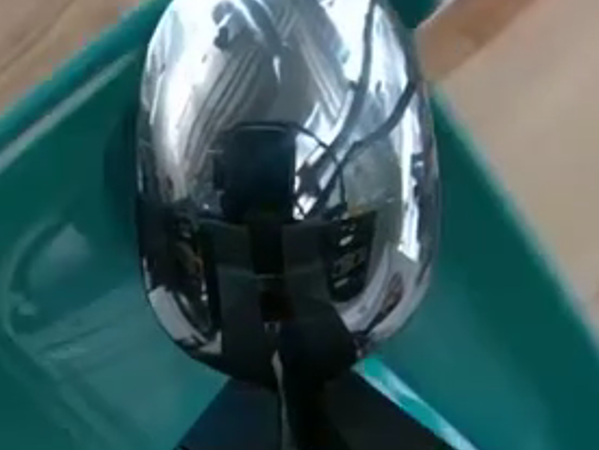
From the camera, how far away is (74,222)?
0.19 m

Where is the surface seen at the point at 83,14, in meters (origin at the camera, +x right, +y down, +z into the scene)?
(-0.058, -0.056, 0.186)

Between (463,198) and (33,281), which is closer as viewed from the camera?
(33,281)

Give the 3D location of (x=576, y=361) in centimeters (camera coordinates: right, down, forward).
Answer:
(9.4, 4.7, 24.7)

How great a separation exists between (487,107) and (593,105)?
0.04 meters

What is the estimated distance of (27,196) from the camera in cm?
18.7

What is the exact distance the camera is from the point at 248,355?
92mm

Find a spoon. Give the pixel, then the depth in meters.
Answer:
(285, 142), 0.088 meters

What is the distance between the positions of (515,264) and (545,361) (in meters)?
0.04

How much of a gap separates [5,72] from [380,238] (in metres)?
0.13

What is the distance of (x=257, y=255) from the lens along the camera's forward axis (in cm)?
8.9

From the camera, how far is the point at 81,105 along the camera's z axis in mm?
187

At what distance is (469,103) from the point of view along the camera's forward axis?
0.22 metres

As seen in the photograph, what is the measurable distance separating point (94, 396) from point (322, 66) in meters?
0.15

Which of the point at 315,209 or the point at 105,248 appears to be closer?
the point at 315,209

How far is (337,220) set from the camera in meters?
0.09

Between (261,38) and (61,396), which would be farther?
(61,396)

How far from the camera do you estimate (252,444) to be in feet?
0.24
